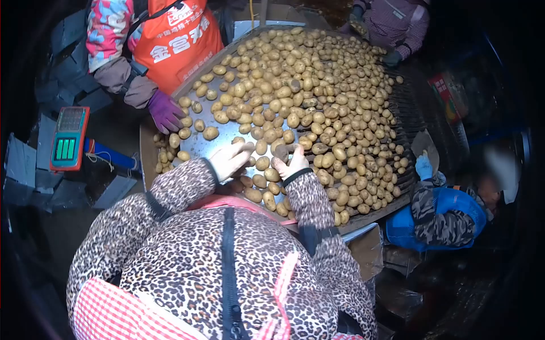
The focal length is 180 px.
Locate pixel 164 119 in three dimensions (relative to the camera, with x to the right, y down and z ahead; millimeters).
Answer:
(-323, -165, 458)

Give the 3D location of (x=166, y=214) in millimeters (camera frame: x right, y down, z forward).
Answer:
(-196, 80, 288)

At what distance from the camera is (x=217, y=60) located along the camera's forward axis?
0.587 meters

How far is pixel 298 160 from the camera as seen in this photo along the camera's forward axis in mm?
405

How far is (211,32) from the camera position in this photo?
520mm

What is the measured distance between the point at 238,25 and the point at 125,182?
3.899ft

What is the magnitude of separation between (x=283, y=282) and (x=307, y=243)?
0.657 ft

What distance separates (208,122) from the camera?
585 millimetres

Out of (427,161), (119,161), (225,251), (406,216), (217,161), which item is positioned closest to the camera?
(225,251)

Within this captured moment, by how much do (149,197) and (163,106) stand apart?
312 millimetres

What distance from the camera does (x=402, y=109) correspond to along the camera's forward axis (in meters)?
0.747

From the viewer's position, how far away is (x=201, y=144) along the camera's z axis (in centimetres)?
56.8

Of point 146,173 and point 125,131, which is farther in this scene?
point 125,131

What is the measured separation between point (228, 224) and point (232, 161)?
16.0 centimetres

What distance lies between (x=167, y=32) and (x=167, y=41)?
37 millimetres

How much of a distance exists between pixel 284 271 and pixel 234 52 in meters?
0.789

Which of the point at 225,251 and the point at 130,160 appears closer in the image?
the point at 225,251

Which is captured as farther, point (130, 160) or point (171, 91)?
point (130, 160)

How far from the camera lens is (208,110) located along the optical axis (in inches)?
23.42

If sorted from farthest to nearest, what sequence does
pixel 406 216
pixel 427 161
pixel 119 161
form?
pixel 119 161 > pixel 406 216 > pixel 427 161

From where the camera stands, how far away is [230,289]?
0.142 metres

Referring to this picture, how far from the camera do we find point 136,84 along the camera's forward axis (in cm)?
35.2

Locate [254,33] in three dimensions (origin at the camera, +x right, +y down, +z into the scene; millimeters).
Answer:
(-65, -656, 630)
